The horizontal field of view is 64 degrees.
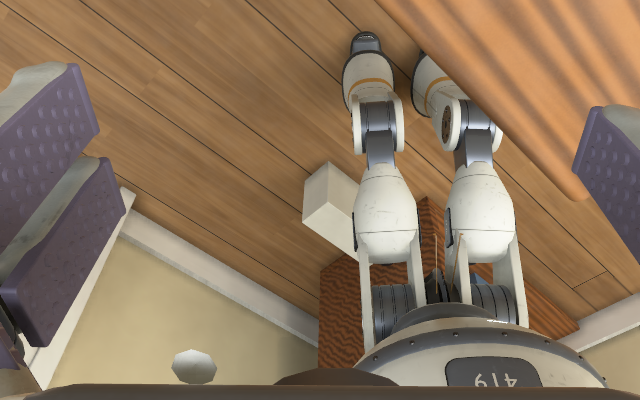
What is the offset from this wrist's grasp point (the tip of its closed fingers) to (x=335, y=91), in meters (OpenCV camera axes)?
(0.035, -0.260, 1.177)

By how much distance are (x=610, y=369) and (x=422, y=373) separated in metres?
1.53

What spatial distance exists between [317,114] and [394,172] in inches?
21.88

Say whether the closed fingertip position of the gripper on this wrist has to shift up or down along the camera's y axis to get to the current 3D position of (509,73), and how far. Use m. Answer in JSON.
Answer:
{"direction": "up", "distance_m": 0.085}

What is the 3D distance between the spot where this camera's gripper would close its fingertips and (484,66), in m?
0.31

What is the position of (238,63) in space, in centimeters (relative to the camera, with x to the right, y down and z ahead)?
(-20.0, -33.5, 126.5)

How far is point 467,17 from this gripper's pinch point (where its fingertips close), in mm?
296

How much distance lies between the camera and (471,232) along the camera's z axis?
31.05 inches

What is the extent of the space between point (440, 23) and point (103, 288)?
125.2 cm

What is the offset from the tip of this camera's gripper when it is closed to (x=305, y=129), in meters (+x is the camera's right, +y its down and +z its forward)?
(-0.044, -0.174, 1.251)

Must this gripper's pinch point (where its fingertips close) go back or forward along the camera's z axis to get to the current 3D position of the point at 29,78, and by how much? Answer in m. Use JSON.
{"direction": "back", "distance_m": 0.021}

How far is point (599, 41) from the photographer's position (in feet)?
1.28

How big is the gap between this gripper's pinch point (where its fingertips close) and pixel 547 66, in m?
0.34

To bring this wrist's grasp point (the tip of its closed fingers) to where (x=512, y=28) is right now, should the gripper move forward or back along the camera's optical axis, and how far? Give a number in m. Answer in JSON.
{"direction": "forward", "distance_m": 0.254}

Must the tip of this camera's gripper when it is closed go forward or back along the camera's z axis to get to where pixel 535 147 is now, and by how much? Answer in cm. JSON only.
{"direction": "forward", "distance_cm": 32.2}

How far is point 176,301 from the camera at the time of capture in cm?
152.5

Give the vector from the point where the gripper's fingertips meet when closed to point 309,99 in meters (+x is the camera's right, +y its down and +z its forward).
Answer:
(-0.032, -0.243, 1.193)

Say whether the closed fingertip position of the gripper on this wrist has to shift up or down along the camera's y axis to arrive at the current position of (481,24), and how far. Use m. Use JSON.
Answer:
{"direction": "up", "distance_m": 0.116}

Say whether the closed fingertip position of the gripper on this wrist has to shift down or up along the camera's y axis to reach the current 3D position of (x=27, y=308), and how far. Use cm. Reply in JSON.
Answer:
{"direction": "down", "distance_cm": 3.7}

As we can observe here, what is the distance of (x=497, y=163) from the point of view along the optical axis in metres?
1.44
